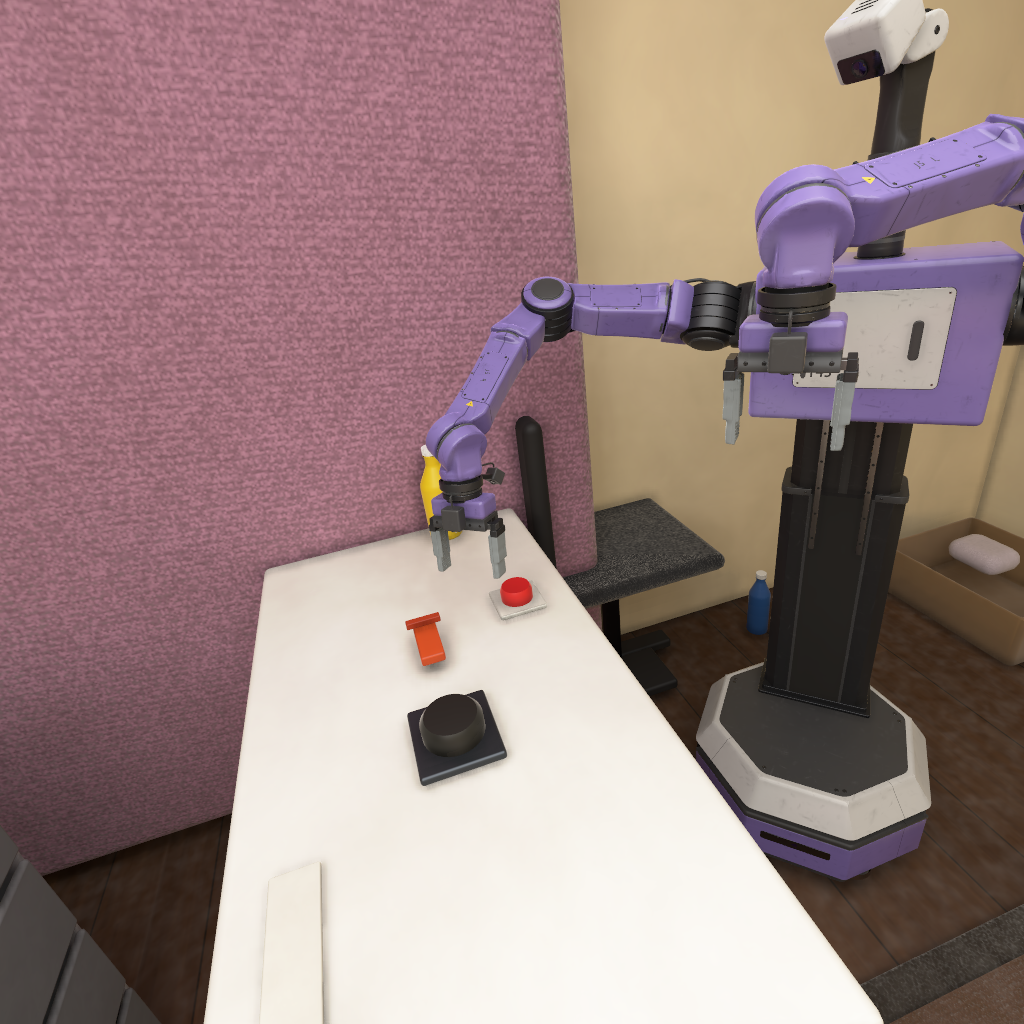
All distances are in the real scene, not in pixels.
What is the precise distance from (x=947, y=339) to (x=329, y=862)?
109.2cm

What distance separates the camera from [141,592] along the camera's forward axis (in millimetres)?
1283

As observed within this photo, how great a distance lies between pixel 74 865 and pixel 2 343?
1.413 metres

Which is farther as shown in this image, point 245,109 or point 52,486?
point 52,486

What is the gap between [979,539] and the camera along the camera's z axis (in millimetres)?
2042

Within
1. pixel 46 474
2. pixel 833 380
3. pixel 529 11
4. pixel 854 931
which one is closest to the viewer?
pixel 833 380

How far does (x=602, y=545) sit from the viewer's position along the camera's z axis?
1723 millimetres

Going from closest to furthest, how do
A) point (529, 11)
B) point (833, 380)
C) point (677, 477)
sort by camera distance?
point (833, 380) < point (529, 11) < point (677, 477)

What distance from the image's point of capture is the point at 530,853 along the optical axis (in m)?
0.682

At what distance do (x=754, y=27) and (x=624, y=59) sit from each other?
357 millimetres

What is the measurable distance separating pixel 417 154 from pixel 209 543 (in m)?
0.894

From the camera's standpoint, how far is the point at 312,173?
1.064 meters

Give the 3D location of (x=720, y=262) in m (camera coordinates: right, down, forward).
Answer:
(0.594, -0.711, 1.687)

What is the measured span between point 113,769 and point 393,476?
3.276ft

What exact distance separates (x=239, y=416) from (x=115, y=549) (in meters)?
0.386

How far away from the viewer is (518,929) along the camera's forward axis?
0.612m

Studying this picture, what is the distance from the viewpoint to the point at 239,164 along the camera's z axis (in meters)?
1.028

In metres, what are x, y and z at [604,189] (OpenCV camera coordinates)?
(0.236, -0.823, 1.512)

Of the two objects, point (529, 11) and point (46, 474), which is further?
point (46, 474)

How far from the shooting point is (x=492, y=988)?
0.569 meters

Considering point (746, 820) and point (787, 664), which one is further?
point (787, 664)

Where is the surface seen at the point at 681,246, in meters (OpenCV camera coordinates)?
(0.468, -0.732, 1.634)

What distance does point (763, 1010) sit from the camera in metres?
0.528
